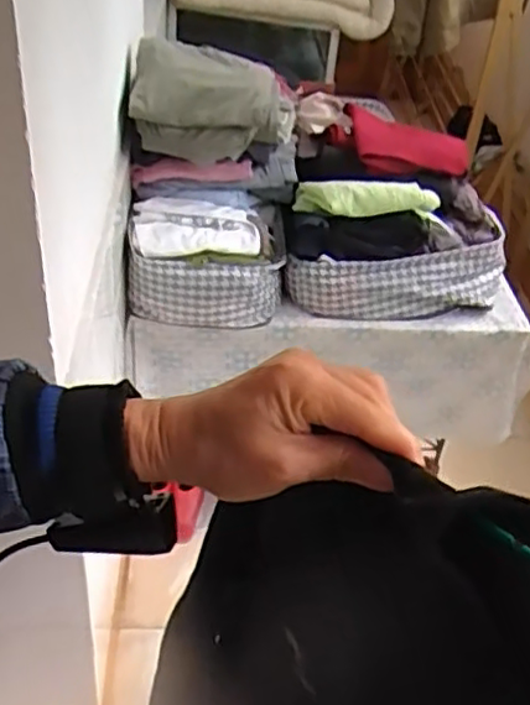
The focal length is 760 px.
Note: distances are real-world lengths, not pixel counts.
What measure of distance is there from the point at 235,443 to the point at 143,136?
1.067m

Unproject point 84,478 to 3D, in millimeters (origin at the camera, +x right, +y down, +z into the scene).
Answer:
(-95, 66, 401)

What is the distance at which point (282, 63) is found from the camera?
2.607 metres

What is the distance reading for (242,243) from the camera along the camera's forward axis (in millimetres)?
1377

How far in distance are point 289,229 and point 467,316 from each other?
415 millimetres

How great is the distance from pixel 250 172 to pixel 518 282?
166.8 cm

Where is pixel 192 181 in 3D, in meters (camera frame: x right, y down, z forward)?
(-0.137, -0.324, 1.427)

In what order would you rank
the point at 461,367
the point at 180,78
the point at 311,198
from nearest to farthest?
the point at 180,78
the point at 311,198
the point at 461,367

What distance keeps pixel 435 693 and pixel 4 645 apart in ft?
2.630

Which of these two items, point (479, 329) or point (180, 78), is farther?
point (479, 329)

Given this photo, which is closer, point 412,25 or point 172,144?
point 172,144

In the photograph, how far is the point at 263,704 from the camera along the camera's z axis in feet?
2.617

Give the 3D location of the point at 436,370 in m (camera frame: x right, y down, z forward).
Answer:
(0.369, 0.038, 1.639)

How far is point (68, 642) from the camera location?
1.277m

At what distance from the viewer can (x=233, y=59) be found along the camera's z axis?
4.672 feet

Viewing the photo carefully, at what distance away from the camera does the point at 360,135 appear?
1.442 metres

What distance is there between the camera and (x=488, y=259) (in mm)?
1523

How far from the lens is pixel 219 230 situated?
1394mm

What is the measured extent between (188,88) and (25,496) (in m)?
1.018

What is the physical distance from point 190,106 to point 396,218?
44.5 cm

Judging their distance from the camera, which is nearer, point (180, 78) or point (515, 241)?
point (180, 78)

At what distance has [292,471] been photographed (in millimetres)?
386

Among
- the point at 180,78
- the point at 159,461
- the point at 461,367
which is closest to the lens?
the point at 159,461
